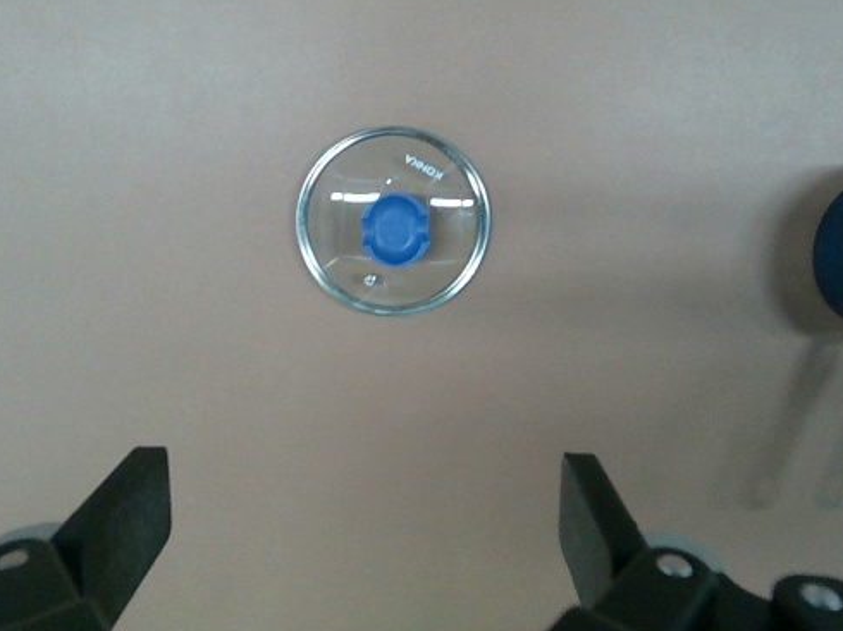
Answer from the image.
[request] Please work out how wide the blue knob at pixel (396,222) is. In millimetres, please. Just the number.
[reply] 54
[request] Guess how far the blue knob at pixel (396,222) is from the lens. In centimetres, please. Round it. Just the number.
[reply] 55
